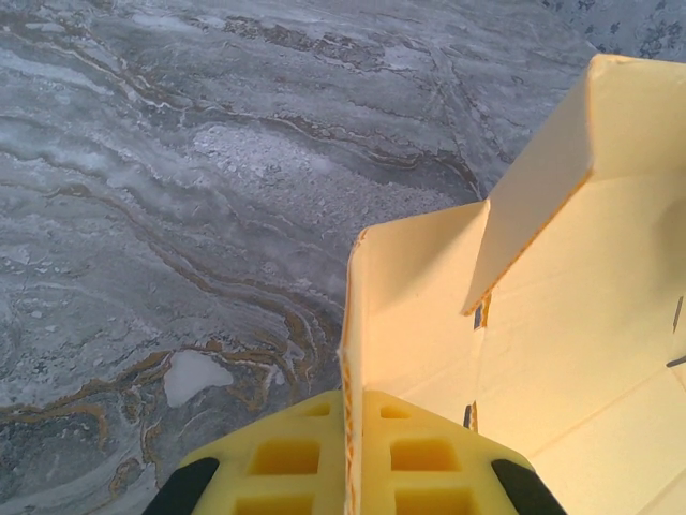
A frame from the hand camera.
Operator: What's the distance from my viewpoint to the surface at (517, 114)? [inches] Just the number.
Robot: 13.4
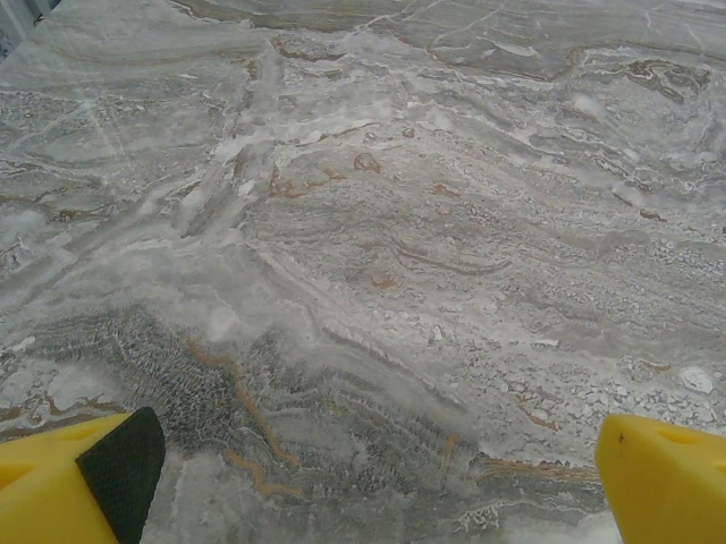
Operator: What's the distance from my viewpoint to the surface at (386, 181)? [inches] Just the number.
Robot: 8.7
